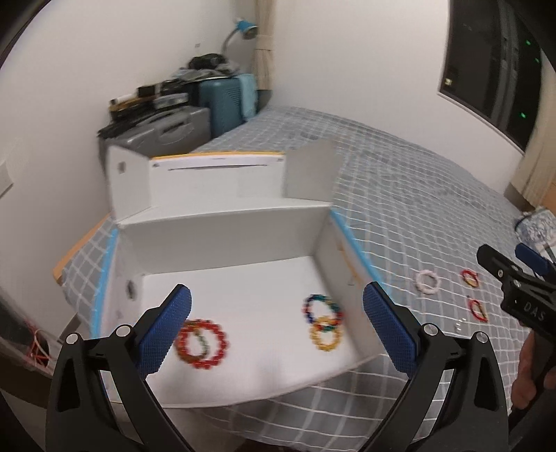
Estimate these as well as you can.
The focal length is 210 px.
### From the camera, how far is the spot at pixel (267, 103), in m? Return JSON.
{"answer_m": 1.184}

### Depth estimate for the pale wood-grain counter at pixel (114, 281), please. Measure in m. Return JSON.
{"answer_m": null}

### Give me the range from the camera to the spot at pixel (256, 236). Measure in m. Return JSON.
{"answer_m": 0.335}

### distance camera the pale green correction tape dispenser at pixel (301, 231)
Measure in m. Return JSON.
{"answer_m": null}

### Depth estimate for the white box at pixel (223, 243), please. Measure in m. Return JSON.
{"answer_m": 0.325}

